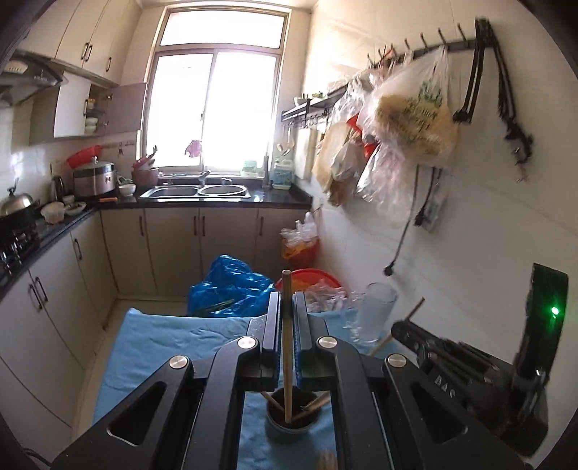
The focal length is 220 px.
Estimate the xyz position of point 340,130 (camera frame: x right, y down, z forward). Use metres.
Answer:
(0.241, -0.497, 0.899)

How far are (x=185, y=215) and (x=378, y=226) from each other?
107.3cm

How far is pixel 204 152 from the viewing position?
1671mm

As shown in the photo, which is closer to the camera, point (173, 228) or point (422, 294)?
point (422, 294)

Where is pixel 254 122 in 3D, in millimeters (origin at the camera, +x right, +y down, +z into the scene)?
(-276, -1008, 1687)

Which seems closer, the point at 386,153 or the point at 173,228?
the point at 386,153

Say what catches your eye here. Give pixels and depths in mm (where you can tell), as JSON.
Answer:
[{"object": "wooden chopstick", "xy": [287, 347], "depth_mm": 116}, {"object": "dark cup", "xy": [292, 425]}]

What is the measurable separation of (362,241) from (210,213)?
897 millimetres

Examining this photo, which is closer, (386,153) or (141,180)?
(386,153)

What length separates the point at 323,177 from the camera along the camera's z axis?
102.7 centimetres

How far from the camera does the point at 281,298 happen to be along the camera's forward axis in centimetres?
12.3

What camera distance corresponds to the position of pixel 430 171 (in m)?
0.53

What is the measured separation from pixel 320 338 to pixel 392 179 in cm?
65.8

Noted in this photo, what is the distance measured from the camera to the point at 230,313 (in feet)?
2.23

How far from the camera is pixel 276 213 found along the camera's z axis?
55.10 inches

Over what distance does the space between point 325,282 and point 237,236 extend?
2.224ft

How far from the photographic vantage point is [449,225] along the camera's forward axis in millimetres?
478

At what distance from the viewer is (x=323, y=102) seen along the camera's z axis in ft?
3.27
